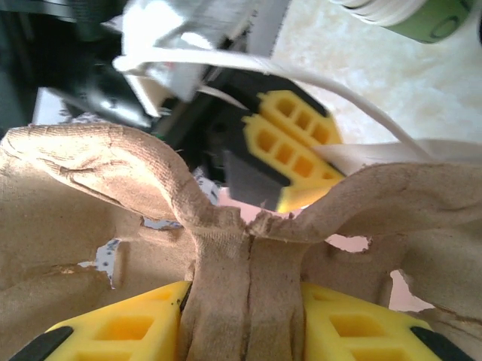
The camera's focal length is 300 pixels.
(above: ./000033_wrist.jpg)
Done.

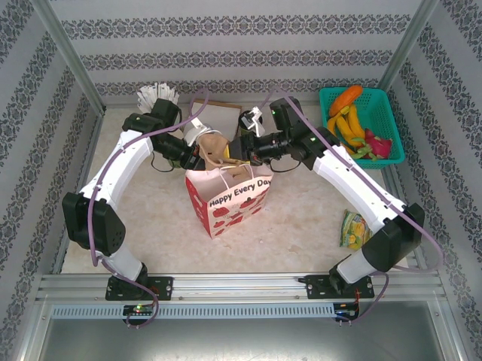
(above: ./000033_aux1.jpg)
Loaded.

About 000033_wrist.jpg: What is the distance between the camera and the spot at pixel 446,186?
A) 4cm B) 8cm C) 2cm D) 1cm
B
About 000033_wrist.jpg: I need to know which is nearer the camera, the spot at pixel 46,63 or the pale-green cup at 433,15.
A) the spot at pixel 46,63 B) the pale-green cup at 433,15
A
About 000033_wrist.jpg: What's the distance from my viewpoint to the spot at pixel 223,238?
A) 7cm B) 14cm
A
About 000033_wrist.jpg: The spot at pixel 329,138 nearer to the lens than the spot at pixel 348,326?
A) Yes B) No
B
